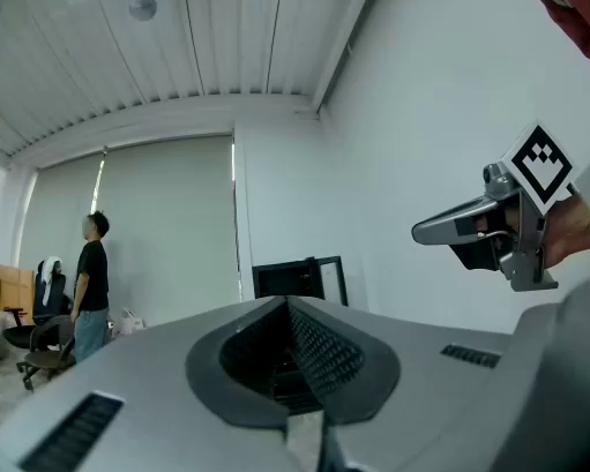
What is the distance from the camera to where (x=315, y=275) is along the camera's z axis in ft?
3.78

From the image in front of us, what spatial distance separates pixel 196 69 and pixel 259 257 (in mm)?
2227

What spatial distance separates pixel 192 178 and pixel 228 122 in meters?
0.82

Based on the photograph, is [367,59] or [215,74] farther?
[215,74]

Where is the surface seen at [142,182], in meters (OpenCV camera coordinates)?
(-1.824, -0.584, 1.588)

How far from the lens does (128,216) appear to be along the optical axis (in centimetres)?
151.2

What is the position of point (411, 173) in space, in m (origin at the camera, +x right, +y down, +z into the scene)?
(0.830, -0.417, 1.053)

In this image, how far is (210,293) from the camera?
1.60m

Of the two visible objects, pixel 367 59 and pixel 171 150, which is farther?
pixel 171 150

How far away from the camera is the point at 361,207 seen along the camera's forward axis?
63.19 inches

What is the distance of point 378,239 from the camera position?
1.45m

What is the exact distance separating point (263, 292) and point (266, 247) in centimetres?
53.6

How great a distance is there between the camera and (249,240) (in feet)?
5.17

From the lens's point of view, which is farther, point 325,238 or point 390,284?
point 325,238

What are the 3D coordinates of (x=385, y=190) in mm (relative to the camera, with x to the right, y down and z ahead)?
(744, -354, 1313)

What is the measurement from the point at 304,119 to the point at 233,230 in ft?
5.38

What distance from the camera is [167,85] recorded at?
1322 millimetres

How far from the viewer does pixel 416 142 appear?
37.69 inches

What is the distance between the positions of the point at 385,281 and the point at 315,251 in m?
0.68

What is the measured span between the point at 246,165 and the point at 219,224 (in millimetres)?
685

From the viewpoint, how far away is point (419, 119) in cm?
87.8
